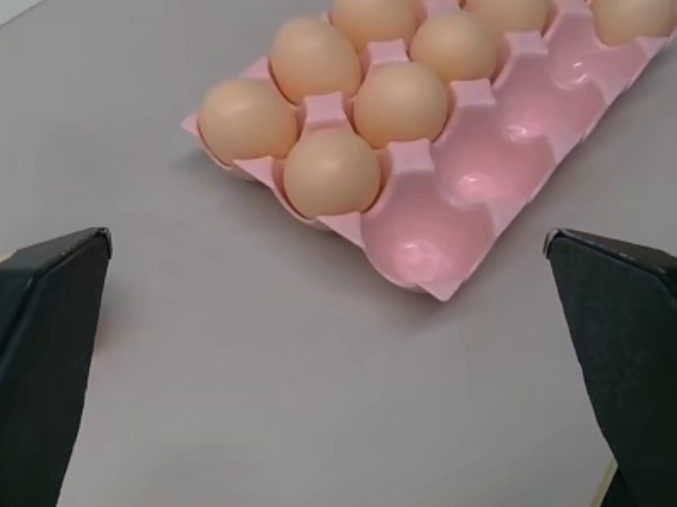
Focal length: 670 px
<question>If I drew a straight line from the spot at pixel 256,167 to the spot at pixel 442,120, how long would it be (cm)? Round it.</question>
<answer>About 8 centimeters.</answer>
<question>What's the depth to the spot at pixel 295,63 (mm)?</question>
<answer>Its depth is about 284 millimeters.</answer>
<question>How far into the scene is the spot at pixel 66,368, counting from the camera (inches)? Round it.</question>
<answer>Somewhere near 3 inches.</answer>
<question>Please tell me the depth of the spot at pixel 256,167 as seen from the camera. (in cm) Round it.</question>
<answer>26 centimeters or so.</answer>
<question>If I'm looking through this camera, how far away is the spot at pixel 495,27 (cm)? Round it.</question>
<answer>I'd estimate 31 centimeters.</answer>
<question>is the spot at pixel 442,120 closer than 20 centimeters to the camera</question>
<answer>No</answer>
